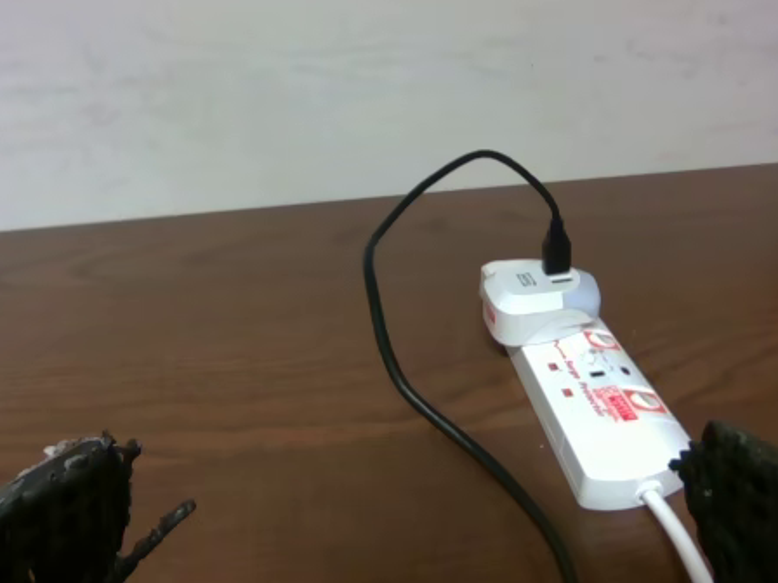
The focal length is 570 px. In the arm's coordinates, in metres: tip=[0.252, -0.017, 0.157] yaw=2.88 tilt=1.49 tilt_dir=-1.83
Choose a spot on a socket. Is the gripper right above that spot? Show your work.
Socket: pixel (591, 405)
Going straight down, the gripper lands: below the image
Gap right in the image ≈ 0.098 m
Gap up in the image ≈ 0.169 m
Image right, in the arm's axes = (cos(yaw), sin(yaw)) = (cos(2.88), sin(2.88)) = (-0.966, 0.259)
Image up, in the arm's axes = (-sin(yaw), cos(yaw)) = (-0.259, -0.966)
Move = gap right × image right + gap up × image up = 0.098 × (-0.966, 0.259) + 0.169 × (-0.259, -0.966) = (-0.138, -0.138) m
New position = tip + move = (0.252, -0.017) + (-0.138, -0.138) = (0.114, -0.155) m
Length of the move = √((-0.138)² + (-0.138)²) = 0.195 m
Lined up (within 0.02 m)? 0.195 ≥ 0.02, so no
